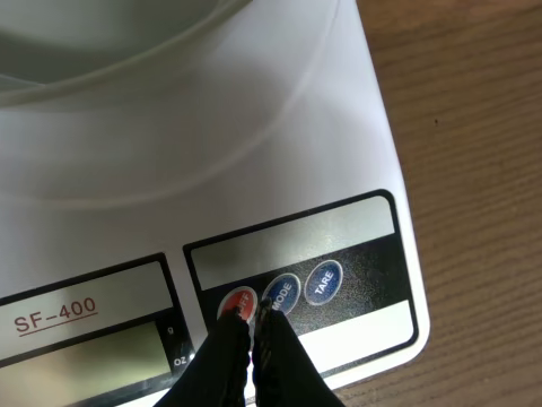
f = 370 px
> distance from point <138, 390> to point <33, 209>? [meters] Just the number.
0.062
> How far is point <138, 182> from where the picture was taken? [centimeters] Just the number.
10.3
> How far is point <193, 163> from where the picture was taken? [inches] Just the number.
4.2
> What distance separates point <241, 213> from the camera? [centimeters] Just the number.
11.0
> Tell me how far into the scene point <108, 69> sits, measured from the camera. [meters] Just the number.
0.100
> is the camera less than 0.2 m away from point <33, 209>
Yes.
